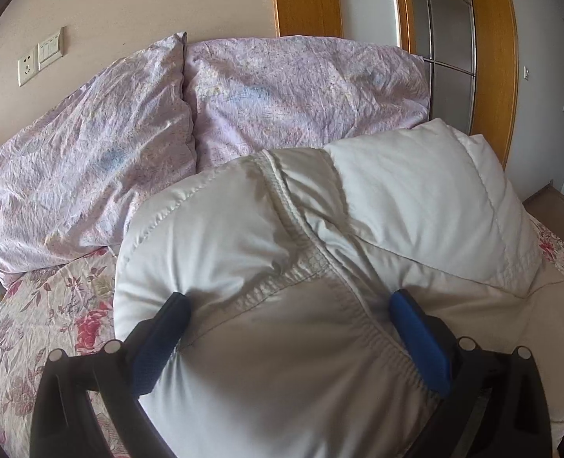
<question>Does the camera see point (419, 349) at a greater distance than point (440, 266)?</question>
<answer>nope</answer>
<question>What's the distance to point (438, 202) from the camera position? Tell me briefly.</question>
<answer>The estimated depth of point (438, 202) from the camera is 3.9 inches.</answer>
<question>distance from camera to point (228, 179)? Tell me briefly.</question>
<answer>The range from the camera to point (228, 179) is 5.2 inches.</answer>
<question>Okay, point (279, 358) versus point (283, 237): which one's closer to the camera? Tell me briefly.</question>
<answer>Depth-wise, of point (279, 358) and point (283, 237), the nearer is point (279, 358).</answer>
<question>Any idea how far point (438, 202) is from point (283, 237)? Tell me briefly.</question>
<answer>The segment joining point (438, 202) and point (283, 237) has a length of 3.1 inches.</answer>
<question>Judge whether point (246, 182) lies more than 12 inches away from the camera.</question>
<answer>nope</answer>
